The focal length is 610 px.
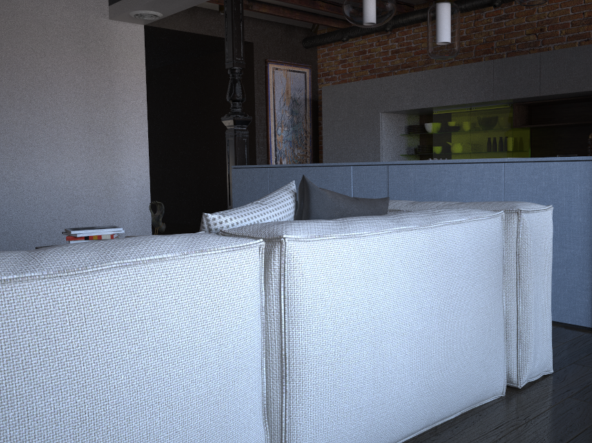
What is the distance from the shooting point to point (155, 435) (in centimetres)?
117

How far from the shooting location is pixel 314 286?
1477 millimetres

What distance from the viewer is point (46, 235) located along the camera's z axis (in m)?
6.19

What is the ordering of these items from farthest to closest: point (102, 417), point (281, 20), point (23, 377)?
point (281, 20) > point (102, 417) > point (23, 377)

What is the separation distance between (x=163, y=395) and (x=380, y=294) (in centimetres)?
66

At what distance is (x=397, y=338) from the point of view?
1645mm

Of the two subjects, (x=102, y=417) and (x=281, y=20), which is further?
(x=281, y=20)

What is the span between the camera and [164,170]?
31.7 ft

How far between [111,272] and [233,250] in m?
0.28

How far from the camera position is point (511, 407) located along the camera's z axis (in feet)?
6.62

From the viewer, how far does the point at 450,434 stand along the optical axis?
6.00 feet

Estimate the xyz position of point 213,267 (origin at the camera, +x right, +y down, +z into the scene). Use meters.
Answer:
(-0.17, 0.10, 1.30)

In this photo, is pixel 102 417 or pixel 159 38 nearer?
pixel 102 417

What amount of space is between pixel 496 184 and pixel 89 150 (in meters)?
4.57

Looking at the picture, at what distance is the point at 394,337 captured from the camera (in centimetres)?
164

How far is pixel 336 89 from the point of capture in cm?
726

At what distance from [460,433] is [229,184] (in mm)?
3849

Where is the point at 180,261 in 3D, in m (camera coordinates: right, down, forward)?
(-0.24, 0.08, 1.26)

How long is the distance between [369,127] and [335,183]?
2943 mm

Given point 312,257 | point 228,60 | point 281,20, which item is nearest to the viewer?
point 312,257

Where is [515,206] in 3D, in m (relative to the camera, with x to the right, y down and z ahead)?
(0.79, -0.05, 2.17)

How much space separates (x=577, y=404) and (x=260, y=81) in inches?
254

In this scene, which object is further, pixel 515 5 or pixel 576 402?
pixel 515 5
